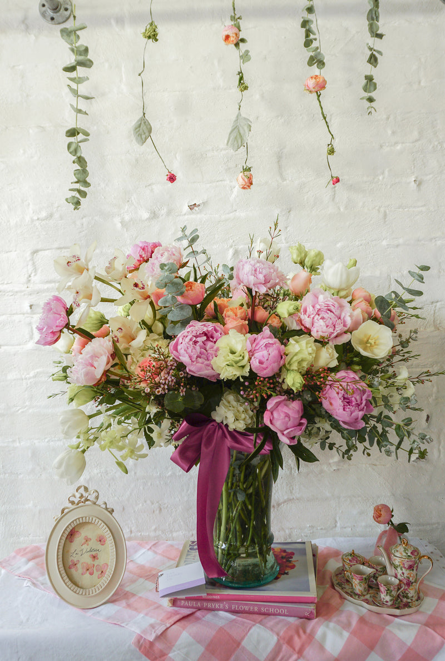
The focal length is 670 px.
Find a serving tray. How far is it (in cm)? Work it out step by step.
Location: (373, 597)
Edges: (332, 581), (415, 612)
Apparent size = sqrt((415 - 332)^2 + (612 - 581)^2) = 89 px
True size ≈ 16.2 cm
Distance = focal length * true size / apparent size = 670 * 16.2 / 89 = 122.0 cm
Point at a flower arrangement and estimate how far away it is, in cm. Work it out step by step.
Location: (228, 361)
Edges: (37, 341), (437, 374)
Apparent size = sqrt((437 - 37)^2 + (374 - 341)^2) = 401 px
True size ≈ 68.2 cm
Distance = focal length * true size / apparent size = 670 * 68.2 / 401 = 114.0 cm
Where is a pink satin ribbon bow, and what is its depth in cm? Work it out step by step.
Location: (209, 474)
Edges: (208, 576), (209, 418)
Apparent size = sqrt((209 - 208)^2 + (576 - 418)^2) = 158 px
True size ≈ 27.5 cm
Distance = focal length * true size / apparent size = 670 * 27.5 / 158 = 116.6 cm
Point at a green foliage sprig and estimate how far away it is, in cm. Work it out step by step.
Location: (76, 129)
Edges: (74, 6), (78, 207)
Apparent size = sqrt((78 - 74)^2 + (207 - 6)^2) = 201 px
True size ≈ 39.4 cm
Distance = focal length * true size / apparent size = 670 * 39.4 / 201 = 131.3 cm
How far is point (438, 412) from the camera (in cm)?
149.4
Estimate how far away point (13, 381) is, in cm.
153.9
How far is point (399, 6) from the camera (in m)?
1.474
